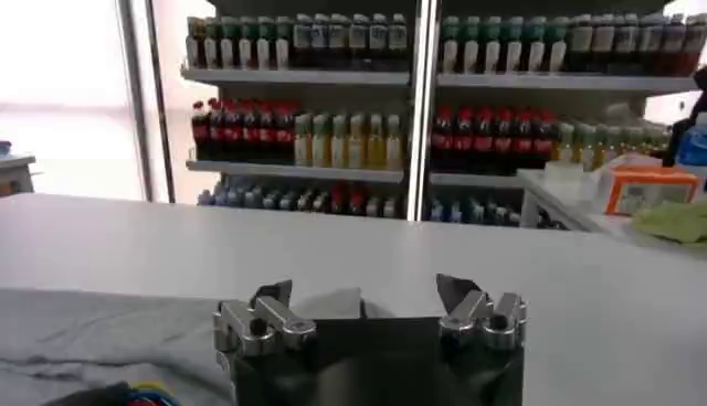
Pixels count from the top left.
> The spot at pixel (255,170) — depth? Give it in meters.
1.5 m
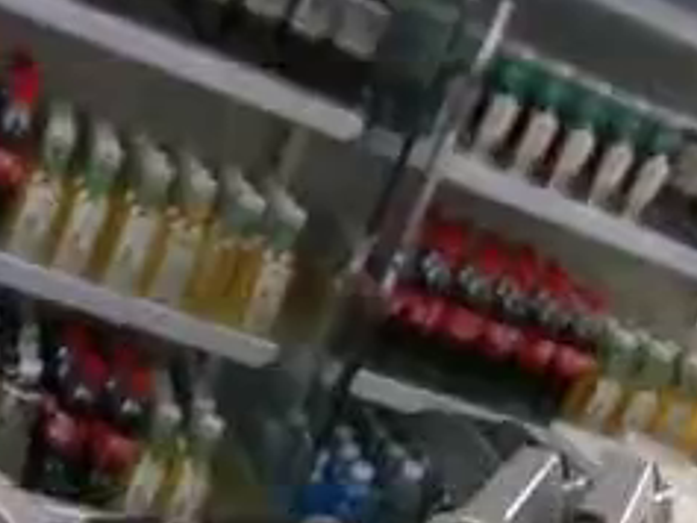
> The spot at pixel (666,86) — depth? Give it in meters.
1.9 m
